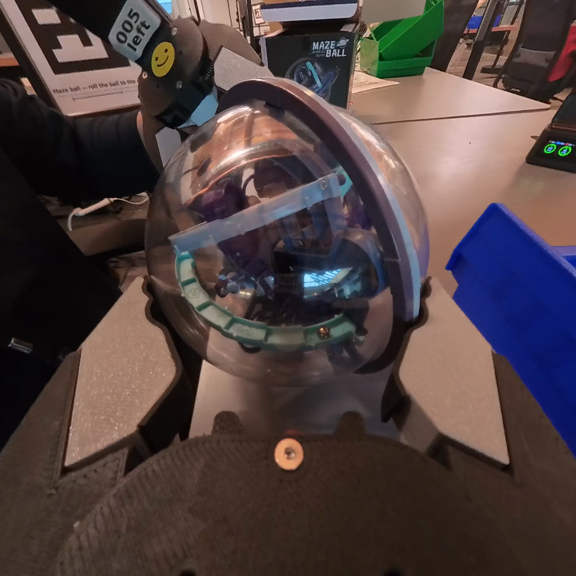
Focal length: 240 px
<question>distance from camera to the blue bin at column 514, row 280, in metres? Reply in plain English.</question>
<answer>The distance between the lens and the blue bin at column 514, row 280 is 0.148 m.</answer>
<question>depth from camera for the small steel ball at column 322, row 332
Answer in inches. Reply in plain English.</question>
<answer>From the lens, the small steel ball at column 322, row 332 is about 3.8 in away.</answer>
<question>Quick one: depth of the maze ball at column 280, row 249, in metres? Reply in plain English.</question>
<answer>Seen from the camera, the maze ball at column 280, row 249 lies at a depth of 0.094 m.</answer>
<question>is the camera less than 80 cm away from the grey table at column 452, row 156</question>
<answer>Yep.</answer>
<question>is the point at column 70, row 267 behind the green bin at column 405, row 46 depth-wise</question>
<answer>Nope.</answer>
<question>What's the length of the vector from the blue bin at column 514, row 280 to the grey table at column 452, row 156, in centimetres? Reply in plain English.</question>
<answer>The actual distance between the blue bin at column 514, row 280 and the grey table at column 452, row 156 is close to 41.4 cm.</answer>
